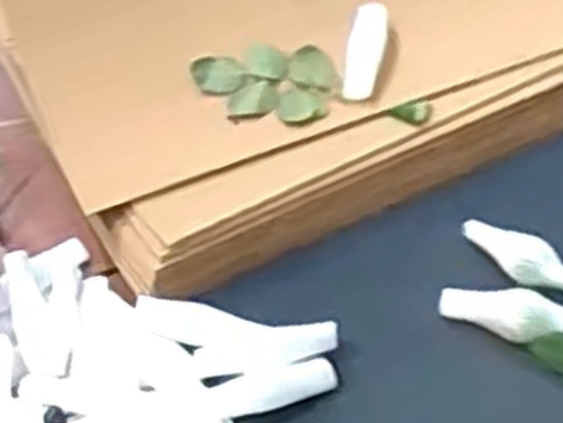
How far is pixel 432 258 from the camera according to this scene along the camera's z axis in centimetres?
68.6

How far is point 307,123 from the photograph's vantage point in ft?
2.440

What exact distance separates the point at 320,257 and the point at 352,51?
19.3cm

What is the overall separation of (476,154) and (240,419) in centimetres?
26.0

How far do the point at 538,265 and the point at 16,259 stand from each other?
0.344m

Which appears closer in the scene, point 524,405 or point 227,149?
point 524,405

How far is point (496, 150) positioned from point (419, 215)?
0.251 feet

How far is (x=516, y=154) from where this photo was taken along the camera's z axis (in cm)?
72.4

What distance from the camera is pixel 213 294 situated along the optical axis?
2.154 ft

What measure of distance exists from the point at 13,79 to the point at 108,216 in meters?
0.229

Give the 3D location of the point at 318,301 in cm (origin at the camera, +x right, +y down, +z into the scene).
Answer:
(2.3, 5.8, 65.6)

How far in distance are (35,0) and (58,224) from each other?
0.212 meters

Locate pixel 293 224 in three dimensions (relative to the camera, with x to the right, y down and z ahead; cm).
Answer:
(0.7, 0.9, 68.7)

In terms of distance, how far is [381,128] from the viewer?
2.408 feet

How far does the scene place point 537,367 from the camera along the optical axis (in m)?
0.637

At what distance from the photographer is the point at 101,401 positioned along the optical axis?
0.613m

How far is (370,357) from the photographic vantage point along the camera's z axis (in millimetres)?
648

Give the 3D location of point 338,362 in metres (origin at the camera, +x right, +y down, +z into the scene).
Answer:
(0.035, 0.093, 0.639)

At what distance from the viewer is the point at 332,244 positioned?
68.4 centimetres
